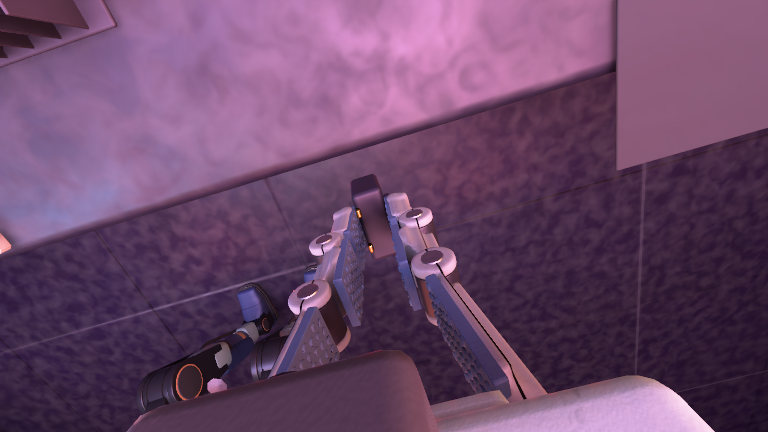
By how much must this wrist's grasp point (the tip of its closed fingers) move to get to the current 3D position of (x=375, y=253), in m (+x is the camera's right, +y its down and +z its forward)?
(-0.001, 0.013, 0.023)

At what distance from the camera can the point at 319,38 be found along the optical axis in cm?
21.8

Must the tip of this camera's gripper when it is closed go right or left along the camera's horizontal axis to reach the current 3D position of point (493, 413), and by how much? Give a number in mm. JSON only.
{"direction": "right", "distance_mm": 20}

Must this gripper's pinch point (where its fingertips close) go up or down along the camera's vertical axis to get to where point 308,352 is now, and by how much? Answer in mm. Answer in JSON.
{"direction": "down", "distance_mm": 32}

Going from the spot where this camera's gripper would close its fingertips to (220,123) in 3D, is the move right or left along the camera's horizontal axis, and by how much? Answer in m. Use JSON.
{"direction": "left", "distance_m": 0.117}

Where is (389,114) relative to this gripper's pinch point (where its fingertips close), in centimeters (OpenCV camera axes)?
(0.9, -8.7, 6.8)

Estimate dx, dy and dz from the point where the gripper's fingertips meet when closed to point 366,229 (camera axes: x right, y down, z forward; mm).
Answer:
(-6, -2, 16)

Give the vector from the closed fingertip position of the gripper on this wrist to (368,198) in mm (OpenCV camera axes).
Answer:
(-4, -20, 9)

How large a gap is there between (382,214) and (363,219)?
1.1 centimetres

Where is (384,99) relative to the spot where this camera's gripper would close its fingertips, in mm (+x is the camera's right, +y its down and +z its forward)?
(5, -96, 64)

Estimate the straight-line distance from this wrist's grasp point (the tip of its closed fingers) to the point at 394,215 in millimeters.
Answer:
21

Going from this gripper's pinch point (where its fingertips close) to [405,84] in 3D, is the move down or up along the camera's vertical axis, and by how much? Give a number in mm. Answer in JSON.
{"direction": "up", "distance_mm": 106}

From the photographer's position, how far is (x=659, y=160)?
3.449 feet

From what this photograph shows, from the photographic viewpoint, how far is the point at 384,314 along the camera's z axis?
4.083 feet

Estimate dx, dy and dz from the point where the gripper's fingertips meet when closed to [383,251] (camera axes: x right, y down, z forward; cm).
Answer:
(0.4, 1.2, 2.3)

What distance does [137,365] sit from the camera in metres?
1.282

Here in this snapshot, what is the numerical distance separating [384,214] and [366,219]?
1.1 cm

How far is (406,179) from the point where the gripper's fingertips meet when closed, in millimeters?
873

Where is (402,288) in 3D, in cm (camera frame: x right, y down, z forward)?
(7.0, 27.4, 120.0)

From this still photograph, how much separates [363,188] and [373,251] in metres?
0.038
